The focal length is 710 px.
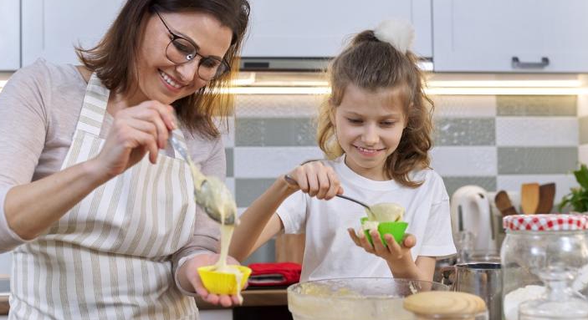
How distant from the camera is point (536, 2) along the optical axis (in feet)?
8.15

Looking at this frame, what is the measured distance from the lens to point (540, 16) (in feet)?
8.15

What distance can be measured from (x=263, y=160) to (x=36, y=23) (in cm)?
94

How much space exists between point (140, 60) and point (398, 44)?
2.02 ft

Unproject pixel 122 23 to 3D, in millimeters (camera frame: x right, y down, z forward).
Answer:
(-337, -268, 1393)

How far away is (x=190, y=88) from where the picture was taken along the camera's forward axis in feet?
4.63

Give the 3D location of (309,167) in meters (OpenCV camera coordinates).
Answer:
(0.03, 0.01, 1.29)

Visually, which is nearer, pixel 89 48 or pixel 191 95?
pixel 191 95

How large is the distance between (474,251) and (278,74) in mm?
906

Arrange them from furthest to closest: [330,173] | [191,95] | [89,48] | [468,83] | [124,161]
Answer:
[468,83], [89,48], [191,95], [330,173], [124,161]

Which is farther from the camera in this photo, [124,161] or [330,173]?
[330,173]

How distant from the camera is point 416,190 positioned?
1.68m

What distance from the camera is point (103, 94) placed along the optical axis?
4.71 ft

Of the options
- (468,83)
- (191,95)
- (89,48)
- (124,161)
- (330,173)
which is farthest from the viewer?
(468,83)

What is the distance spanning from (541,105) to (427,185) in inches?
53.1

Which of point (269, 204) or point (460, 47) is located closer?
point (269, 204)

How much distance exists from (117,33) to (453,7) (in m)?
1.40

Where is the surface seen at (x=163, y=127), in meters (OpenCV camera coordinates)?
(-0.19, -0.05, 1.05)

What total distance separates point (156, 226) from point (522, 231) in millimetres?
752

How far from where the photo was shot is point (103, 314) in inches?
54.1

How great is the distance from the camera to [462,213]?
2527 millimetres

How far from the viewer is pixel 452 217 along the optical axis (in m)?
2.55

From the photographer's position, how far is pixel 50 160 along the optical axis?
4.51 ft
